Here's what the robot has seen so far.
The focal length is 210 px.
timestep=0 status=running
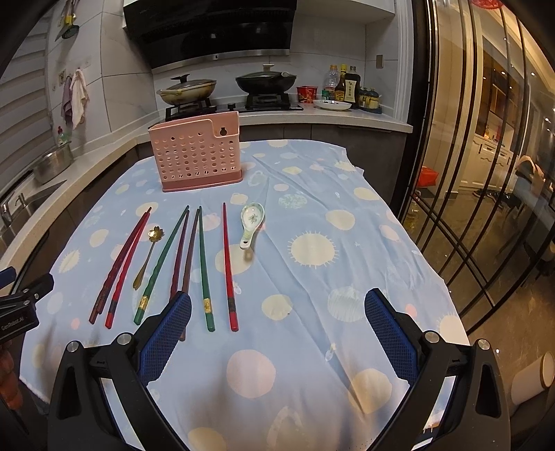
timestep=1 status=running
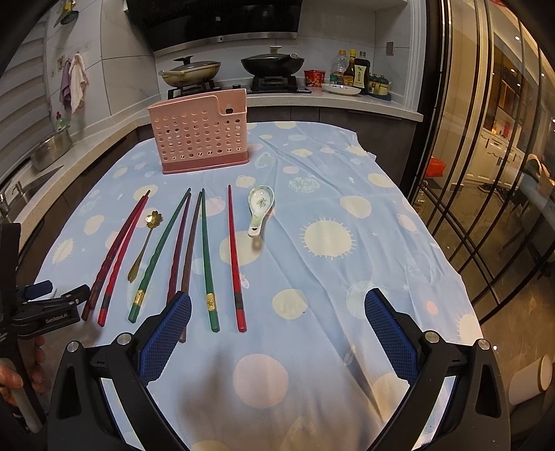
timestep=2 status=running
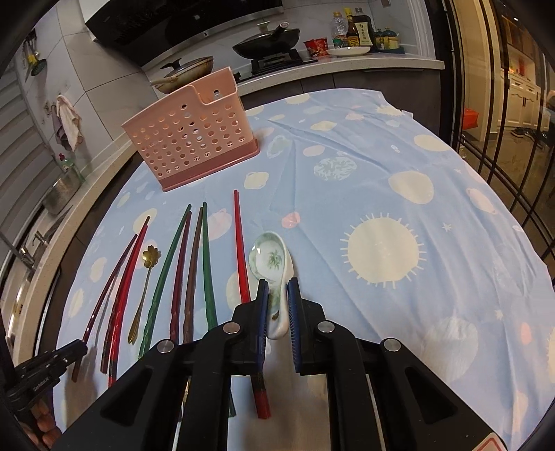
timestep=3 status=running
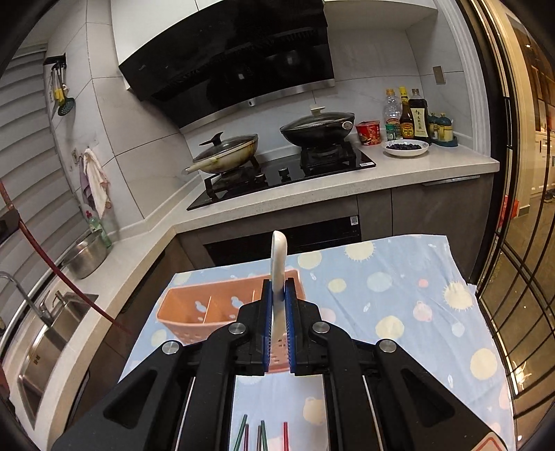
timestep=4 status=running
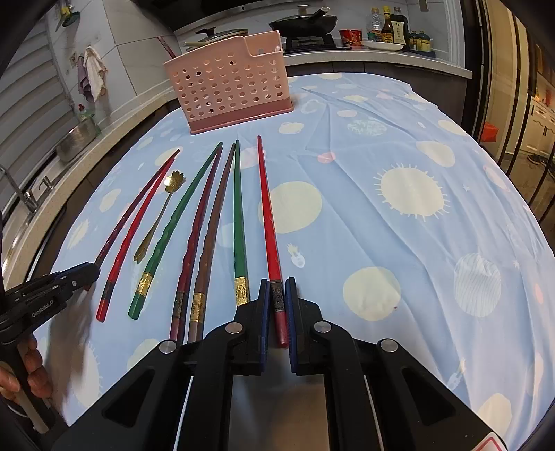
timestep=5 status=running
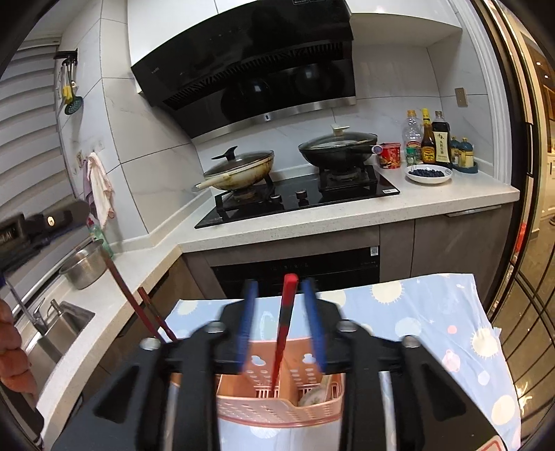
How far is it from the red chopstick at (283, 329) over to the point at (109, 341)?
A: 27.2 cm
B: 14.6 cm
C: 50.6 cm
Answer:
C
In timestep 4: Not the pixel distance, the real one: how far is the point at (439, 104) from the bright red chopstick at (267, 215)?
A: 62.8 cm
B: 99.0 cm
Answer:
B
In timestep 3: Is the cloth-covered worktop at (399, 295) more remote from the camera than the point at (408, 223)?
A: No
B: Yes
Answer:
A
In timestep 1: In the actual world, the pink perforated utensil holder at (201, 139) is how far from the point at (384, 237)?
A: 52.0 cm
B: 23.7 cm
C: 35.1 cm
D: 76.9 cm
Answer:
C
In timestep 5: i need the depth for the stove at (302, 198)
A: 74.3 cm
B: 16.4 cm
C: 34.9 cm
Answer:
A
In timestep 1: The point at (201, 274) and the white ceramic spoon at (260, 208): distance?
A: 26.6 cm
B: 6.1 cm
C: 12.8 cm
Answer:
C
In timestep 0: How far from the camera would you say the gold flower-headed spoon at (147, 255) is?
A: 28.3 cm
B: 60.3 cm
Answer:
A
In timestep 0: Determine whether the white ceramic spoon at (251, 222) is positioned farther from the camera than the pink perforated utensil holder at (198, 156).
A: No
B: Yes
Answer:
A
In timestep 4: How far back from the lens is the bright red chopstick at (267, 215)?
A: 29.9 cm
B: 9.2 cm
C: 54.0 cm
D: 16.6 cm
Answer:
D
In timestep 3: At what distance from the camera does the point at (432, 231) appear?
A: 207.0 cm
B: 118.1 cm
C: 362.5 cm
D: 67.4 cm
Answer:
D
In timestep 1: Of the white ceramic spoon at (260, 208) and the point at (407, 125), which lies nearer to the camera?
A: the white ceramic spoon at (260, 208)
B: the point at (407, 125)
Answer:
A
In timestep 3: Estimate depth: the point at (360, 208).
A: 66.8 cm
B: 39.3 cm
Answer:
A
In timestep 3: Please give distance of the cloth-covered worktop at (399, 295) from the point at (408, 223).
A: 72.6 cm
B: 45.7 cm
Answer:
B
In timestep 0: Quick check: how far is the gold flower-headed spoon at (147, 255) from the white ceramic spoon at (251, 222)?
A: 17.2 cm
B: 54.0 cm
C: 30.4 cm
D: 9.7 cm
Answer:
A
